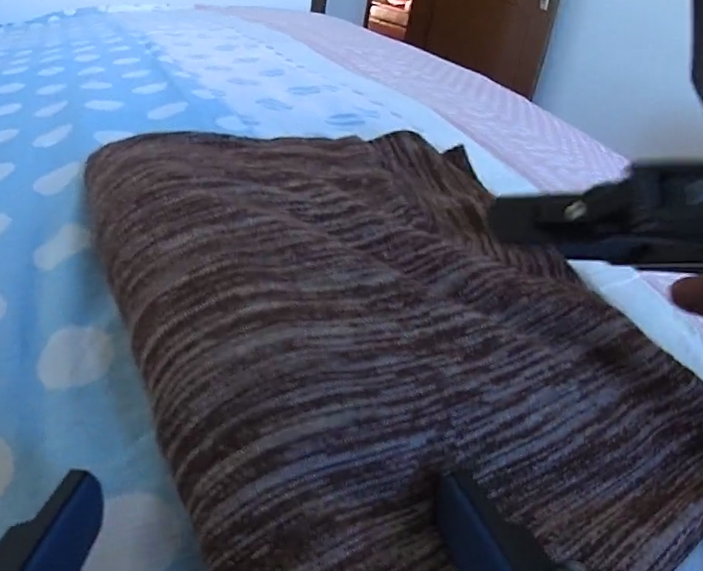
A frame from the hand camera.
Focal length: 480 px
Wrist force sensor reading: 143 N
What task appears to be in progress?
A gripper appears to be handling or folding a piece of fabric on a bed.
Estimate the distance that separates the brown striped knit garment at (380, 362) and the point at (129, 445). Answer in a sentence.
distance from the brown striped knit garment at (380, 362) to the point at (129, 445) is roughly 79 millimetres
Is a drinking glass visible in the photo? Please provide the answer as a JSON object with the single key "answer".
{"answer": "no"}
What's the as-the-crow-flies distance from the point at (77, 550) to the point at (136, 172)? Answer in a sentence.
As the crow flies, the point at (77, 550) to the point at (136, 172) is 158 millimetres.
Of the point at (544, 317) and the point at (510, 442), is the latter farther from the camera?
no
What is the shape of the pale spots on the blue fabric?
Rounded ovals
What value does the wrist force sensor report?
143 N
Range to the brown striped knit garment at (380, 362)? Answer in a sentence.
The estimated depth of the brown striped knit garment at (380, 362) from the camera is 130 millimetres.
